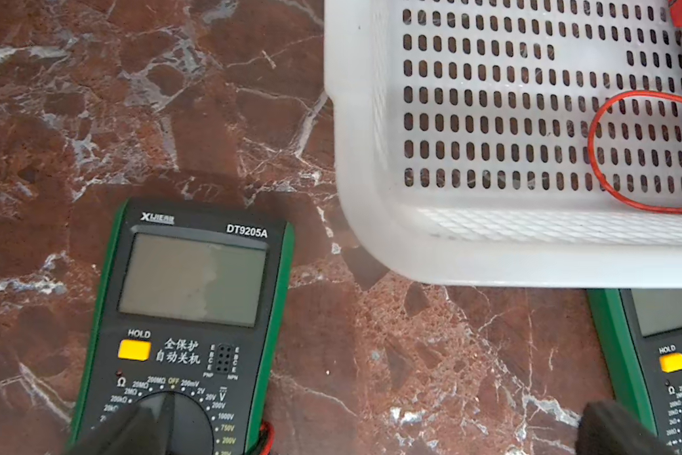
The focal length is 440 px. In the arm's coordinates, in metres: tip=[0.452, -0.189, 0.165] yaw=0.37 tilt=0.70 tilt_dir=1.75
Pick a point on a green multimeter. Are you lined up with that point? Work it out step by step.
Green multimeter: at (183, 364)
Going straight down, the gripper lands at: (321, 338)
Error right in the image ~ -0.065 m
Error up in the image ~ -0.006 m
Image right, in the arm's axes = (cos(yaw), sin(yaw)) = (cos(0.37), sin(0.37)) = (0.932, 0.362)
Image up, in the arm's axes = (-sin(yaw), cos(yaw)) = (-0.362, 0.932)
Move = error right * image right + error up * image up = -0.065 * (0.932, 0.362) + (-0.006) * (-0.362, 0.932) = (-0.058, -0.029) m
Goal = tip + move = (0.452, -0.189) + (-0.058, -0.029) = (0.394, -0.218) m
Length of the move = sqrt((-0.058)**2 + (-0.029)**2) = 0.065 m
Lined up (within 0.02 m)? 0.065 >= 0.02, so no
